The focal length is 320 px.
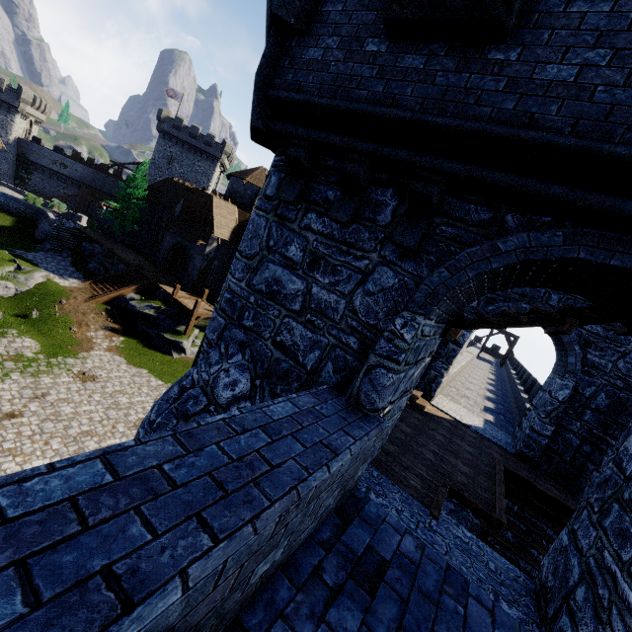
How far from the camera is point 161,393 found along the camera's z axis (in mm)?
20344

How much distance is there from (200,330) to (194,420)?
80.0 ft

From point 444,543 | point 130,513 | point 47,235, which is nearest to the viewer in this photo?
point 130,513

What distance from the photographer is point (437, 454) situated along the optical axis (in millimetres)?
7453

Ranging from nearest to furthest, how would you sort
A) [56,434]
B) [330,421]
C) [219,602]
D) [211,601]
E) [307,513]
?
[211,601] < [219,602] < [307,513] < [330,421] < [56,434]

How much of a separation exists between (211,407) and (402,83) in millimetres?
5020

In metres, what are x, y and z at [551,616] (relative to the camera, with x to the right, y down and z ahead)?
(2.90, 3.70, 3.88)

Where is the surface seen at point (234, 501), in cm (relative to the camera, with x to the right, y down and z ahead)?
(-50, 113, 193)

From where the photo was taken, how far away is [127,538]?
1.48 metres

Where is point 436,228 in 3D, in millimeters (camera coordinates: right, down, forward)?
(1479, -1068, 3863)

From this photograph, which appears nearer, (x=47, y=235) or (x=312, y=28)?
(x=312, y=28)

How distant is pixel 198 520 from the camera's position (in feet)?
5.62

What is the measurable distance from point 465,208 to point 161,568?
413 centimetres

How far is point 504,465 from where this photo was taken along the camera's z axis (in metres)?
8.52

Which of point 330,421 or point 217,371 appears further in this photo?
point 217,371

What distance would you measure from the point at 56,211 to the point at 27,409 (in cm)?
3784

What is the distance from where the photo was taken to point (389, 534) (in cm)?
371

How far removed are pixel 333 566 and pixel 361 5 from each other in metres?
6.41

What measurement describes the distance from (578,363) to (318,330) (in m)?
9.04

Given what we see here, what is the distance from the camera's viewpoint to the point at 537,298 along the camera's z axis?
32.6ft

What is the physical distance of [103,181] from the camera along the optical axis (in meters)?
52.4

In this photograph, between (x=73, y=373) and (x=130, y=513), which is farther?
(x=73, y=373)

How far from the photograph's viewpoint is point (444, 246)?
3.80 m
